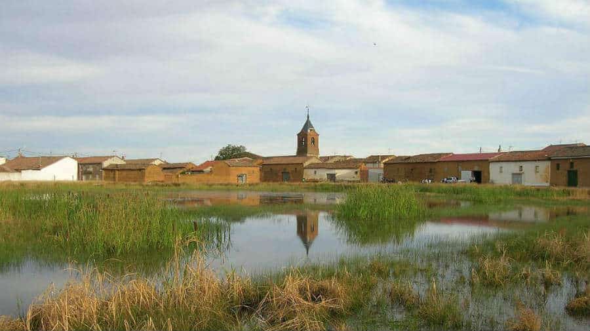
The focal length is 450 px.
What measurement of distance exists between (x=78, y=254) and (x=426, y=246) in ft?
30.1

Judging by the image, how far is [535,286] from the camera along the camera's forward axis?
8.22 metres

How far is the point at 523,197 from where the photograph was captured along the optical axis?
103 feet

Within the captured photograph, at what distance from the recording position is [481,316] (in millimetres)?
6602

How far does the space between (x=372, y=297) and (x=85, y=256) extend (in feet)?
23.6

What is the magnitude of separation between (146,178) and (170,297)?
57347 millimetres

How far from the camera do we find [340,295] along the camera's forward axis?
22.8ft

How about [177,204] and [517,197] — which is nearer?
[177,204]

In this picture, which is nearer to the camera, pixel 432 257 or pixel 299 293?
pixel 299 293

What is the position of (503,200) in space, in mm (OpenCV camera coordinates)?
(13933, 2362, 29828)

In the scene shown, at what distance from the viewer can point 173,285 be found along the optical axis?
7.00 m

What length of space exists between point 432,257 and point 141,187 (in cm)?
3549

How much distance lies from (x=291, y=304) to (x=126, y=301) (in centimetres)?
232

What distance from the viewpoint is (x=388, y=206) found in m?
20.4

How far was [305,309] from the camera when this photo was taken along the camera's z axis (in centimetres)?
635

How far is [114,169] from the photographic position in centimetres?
6631

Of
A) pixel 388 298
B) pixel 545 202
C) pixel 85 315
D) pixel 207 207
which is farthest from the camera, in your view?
pixel 545 202

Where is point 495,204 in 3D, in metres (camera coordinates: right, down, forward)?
(12.27, 2.41, 27.38)

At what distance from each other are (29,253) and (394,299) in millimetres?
9045

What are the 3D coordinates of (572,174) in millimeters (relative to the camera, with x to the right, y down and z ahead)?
(24689, 758, 39750)

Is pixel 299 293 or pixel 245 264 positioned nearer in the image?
pixel 299 293

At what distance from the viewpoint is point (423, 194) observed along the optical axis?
115 ft

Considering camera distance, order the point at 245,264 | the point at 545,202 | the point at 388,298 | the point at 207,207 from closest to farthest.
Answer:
the point at 388,298
the point at 245,264
the point at 207,207
the point at 545,202
